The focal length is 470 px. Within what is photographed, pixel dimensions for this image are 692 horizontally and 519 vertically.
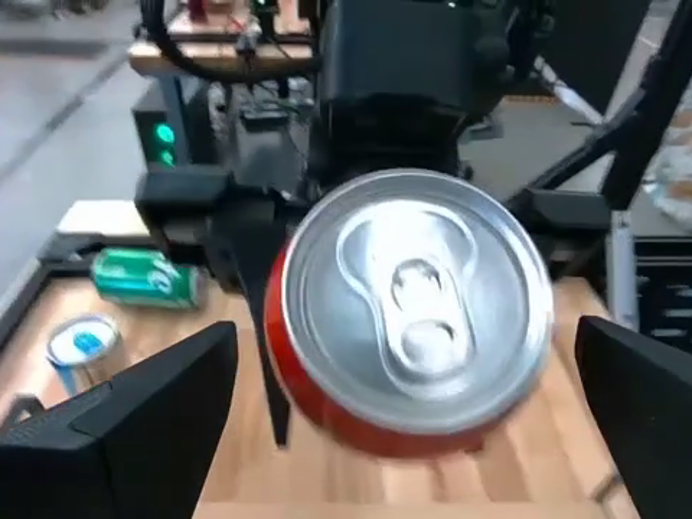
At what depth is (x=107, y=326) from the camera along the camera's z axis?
1.253 feet

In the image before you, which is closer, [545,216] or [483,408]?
[483,408]

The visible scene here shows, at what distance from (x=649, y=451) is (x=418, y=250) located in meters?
0.054

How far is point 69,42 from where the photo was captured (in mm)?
4319

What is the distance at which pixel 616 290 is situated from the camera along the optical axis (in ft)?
1.926

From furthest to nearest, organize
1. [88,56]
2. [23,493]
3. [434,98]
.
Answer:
1. [88,56]
2. [434,98]
3. [23,493]

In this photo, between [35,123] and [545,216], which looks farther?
[35,123]

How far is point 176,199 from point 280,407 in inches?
3.20

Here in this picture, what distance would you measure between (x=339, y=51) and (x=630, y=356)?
0.362ft

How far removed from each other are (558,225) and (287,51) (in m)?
1.466

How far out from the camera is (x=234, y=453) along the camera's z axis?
1.440ft

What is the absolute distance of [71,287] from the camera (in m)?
0.605

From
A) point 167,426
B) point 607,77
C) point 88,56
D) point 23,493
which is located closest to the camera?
point 23,493

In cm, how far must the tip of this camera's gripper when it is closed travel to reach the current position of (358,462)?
36.5

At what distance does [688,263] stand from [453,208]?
70.7 centimetres

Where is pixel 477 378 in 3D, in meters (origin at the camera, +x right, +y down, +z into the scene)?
(0.024, 0.022, 0.084)

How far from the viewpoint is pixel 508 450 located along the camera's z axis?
1.448ft

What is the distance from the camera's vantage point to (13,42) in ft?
13.919

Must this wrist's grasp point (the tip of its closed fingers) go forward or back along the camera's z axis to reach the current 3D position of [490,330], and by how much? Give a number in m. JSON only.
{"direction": "back", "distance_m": 0.021}

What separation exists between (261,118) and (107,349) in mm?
2322

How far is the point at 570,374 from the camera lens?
0.512 m

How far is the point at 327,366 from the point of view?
0.084 m

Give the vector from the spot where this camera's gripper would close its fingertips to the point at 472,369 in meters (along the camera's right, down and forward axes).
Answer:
(0.010, 0.000, -0.024)

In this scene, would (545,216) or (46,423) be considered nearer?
(46,423)

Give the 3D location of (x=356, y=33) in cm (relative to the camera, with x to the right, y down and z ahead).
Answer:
(0.3, -6.7, 13.8)

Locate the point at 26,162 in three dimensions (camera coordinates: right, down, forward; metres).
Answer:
(-1.818, -0.554, 2.685)

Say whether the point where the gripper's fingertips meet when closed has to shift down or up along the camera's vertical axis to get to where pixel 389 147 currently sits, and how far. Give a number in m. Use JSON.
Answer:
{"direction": "up", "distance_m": 0.061}
